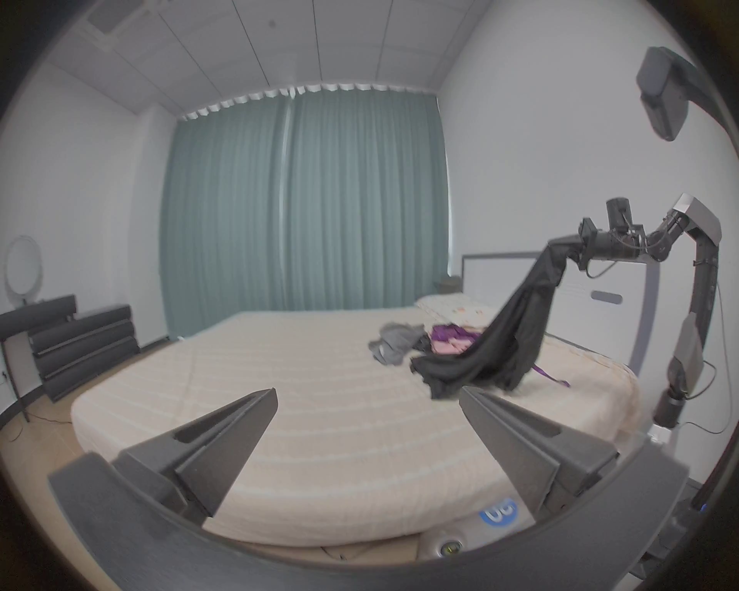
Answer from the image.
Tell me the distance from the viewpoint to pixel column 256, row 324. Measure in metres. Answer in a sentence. From the lens, pixel column 256, row 324 is about 1.25m away.
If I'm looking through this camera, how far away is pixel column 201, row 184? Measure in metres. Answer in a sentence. Measured from the camera, pixel column 201, row 184 is 1.60m away.
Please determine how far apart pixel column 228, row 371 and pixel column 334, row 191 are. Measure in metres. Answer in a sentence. The straight-line distance between pixel column 228, row 371 and pixel column 334, row 191 is 1.74m.
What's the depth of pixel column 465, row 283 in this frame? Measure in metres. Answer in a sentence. Seen from the camera, pixel column 465, row 283 lies at a depth of 1.64m.
